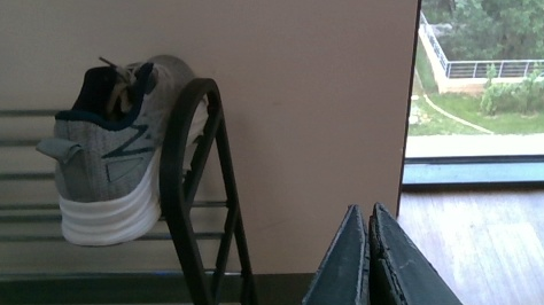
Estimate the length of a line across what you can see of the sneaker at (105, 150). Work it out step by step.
Real size ~ 16.4 cm
Edge pixels: (83, 244), (126, 67)
Size in the image = sqrt((126 - 83)**2 + (244 - 67)**2) = 182 px
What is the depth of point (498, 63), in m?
1.060
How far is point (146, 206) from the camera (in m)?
0.383
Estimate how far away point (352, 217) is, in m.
0.092
